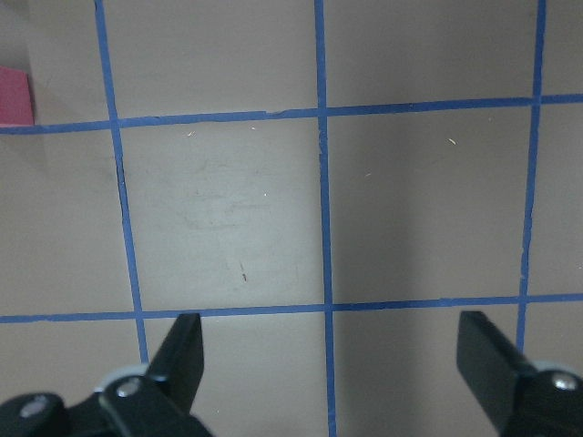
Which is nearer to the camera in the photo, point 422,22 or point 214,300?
point 422,22

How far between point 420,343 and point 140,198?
380mm

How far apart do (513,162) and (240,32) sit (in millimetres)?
343

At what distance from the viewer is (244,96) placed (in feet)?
1.566

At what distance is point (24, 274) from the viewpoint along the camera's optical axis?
51.3 centimetres

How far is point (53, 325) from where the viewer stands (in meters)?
0.522

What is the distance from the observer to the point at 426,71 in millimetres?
473

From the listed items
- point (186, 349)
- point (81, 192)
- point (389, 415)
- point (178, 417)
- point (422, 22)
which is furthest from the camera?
point (389, 415)

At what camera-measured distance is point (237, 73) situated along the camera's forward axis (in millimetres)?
473

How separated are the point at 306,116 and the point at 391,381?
34.0cm

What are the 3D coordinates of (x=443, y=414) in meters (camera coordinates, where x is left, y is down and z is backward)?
(-0.188, 0.245, -0.530)

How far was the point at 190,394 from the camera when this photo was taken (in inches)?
4.88

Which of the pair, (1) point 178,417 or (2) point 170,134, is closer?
(1) point 178,417

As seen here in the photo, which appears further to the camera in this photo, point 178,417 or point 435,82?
point 435,82

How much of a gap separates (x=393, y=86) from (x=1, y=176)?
1.530ft

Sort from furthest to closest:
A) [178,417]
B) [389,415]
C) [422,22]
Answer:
[389,415], [422,22], [178,417]

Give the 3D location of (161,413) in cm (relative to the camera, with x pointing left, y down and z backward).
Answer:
(2.7, 4.0, -8.7)

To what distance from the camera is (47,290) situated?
0.516 m

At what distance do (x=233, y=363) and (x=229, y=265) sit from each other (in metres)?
0.126

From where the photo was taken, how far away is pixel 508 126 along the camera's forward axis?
0.482 m

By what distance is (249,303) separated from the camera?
515 millimetres

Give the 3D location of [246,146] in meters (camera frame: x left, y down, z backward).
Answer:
(0.055, -0.085, -0.487)

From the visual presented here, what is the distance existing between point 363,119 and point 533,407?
0.418m
